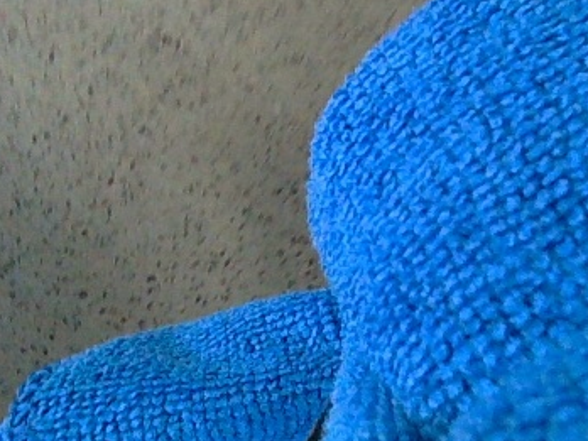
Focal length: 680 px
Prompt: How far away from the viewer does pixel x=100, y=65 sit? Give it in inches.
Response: roughly 12.7 inches

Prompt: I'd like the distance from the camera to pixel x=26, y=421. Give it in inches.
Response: roughly 4.3 inches

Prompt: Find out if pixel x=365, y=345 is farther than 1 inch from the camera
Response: yes

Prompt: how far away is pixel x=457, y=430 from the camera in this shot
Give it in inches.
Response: roughly 2.1 inches

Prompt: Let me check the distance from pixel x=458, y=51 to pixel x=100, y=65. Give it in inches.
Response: roughly 10.9 inches

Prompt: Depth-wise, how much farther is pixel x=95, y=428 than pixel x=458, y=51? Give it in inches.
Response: roughly 1.4 inches

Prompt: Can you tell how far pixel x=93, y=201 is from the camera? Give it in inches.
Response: roughly 12.1 inches

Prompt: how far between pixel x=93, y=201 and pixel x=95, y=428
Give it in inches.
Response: roughly 8.4 inches

